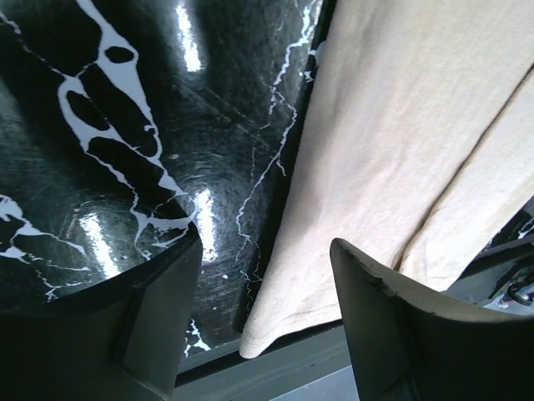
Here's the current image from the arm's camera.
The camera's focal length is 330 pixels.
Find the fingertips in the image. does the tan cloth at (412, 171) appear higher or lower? higher
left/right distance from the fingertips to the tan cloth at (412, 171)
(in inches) right 3.2 in
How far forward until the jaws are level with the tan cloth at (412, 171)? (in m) 0.046 m
